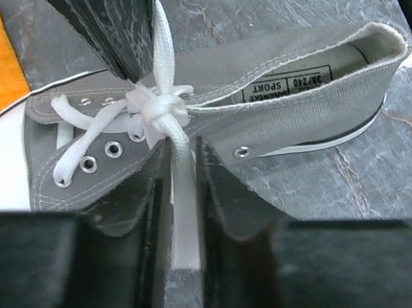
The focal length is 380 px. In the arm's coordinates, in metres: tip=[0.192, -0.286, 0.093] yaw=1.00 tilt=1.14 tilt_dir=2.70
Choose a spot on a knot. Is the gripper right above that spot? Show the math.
Knot: at (156, 104)
Where the gripper would land: (183, 147)
Error right in the image ≈ -0.009 m
Error up in the image ≈ 0.017 m
Image right, in the arm's axes = (cos(yaw), sin(yaw)) = (cos(1.00), sin(1.00)) = (0.540, 0.841)
Image up, in the arm's axes = (-sin(yaw), cos(yaw)) = (-0.841, 0.540)
Move = error right * image right + error up * image up = -0.009 * (0.540, 0.841) + 0.017 * (-0.841, 0.540) = (-0.019, 0.002) m
Goal = tip + move = (0.192, -0.286) + (-0.019, 0.002) = (0.173, -0.284) m
Length of the move = sqrt((-0.019)^2 + 0.002^2) = 0.019 m
Lined up (within 0.02 m)? 0.019 < 0.02, so yes
